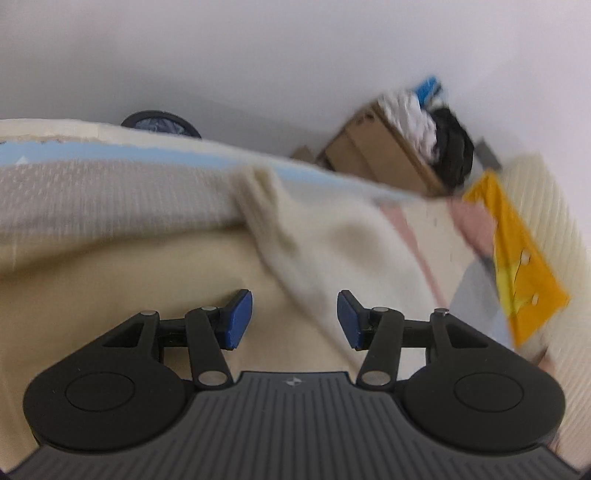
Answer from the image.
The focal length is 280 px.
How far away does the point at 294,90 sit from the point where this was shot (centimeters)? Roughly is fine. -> about 85 centimeters
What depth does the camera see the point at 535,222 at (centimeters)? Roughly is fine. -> about 84 centimeters
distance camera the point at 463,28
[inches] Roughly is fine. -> about 29 inches
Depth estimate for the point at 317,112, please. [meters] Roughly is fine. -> about 0.98 meters
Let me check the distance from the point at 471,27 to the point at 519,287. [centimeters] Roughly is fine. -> about 105 centimeters
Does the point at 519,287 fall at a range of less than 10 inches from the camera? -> no
